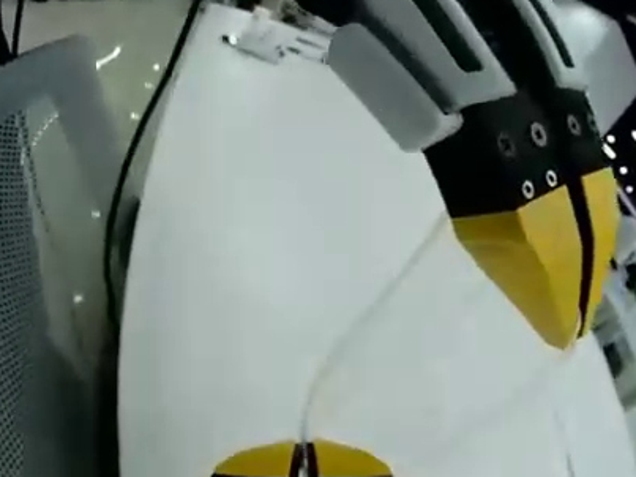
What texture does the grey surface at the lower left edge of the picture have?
a fine mesh of small holes
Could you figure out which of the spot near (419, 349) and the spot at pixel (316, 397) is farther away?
The spot near (419, 349) is deeper.
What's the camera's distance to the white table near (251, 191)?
Approximately 358 millimetres.
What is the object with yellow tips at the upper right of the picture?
It is another robot gripper, with black and grey parts.
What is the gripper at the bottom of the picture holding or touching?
something thin, pale and see-through
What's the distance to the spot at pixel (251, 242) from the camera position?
309 millimetres.
